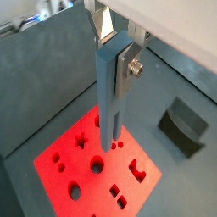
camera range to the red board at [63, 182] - 31.2 cm.
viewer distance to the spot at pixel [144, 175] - 33.6 cm.
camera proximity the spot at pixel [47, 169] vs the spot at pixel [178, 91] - The spot at pixel [47, 169].
